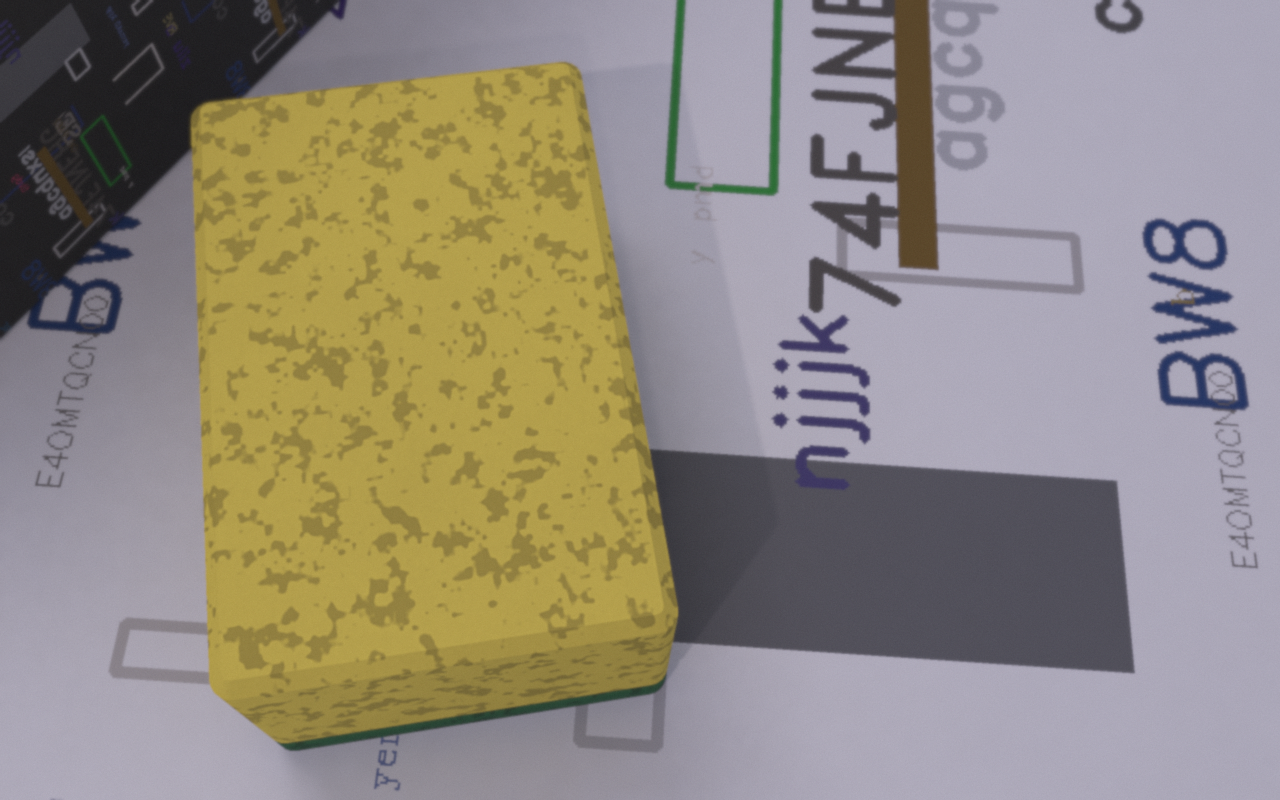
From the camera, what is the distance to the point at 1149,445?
0.227 meters

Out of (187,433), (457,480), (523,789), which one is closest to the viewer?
(457,480)

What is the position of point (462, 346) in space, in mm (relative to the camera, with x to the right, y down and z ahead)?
(-25, -8, 186)

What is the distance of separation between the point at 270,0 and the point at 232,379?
0.093 metres

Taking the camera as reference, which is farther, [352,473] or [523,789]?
[523,789]

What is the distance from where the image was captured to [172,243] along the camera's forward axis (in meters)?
0.239

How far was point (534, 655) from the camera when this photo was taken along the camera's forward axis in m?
0.172

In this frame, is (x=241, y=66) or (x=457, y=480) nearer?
(x=457, y=480)

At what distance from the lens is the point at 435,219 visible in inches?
7.67

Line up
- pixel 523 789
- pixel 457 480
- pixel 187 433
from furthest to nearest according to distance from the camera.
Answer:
pixel 187 433, pixel 523 789, pixel 457 480

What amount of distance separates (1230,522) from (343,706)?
147 mm

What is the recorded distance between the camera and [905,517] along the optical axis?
0.221 metres

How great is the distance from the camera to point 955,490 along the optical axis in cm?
22.3

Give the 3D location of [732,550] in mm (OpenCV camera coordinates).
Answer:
(15, 25, 218)

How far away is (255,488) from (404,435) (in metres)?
0.021

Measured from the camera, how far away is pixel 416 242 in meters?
0.193

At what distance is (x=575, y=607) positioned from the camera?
17.1 cm

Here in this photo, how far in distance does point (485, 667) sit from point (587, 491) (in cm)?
2.7

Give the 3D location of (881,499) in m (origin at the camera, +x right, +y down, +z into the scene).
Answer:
(0.040, 0.017, 0.222)

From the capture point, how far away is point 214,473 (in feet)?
0.582

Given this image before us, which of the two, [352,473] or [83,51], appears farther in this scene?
[83,51]

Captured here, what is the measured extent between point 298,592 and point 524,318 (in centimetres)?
4.9

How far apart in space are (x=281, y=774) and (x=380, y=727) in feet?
0.062
